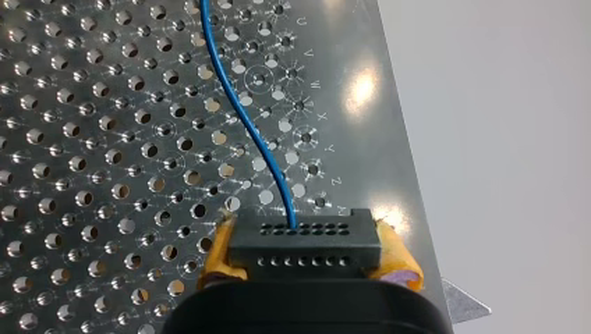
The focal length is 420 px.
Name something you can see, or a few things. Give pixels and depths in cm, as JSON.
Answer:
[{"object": "black plastic connector", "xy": [304, 241], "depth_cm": 10.9}]

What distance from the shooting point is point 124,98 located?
24.4 cm

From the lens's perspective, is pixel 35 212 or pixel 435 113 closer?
pixel 35 212

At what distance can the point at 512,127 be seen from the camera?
0.274 metres

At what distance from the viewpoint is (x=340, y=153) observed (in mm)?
252

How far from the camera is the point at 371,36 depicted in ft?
0.854

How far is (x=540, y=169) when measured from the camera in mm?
275

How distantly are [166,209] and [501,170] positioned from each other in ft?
0.690

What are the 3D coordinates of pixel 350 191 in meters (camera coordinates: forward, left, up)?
(0.251, -0.032, -0.008)

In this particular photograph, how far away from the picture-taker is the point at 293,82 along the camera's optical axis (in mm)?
253

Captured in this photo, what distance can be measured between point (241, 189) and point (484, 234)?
158 mm

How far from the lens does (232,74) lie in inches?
9.84

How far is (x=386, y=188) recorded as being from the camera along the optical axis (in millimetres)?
253

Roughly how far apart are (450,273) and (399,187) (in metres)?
0.067

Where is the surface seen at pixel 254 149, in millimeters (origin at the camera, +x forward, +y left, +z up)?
(248, 25, 17)

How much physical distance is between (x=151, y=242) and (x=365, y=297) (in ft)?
0.610

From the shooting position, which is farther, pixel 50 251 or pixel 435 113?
pixel 435 113

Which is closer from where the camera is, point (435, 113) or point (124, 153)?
point (124, 153)
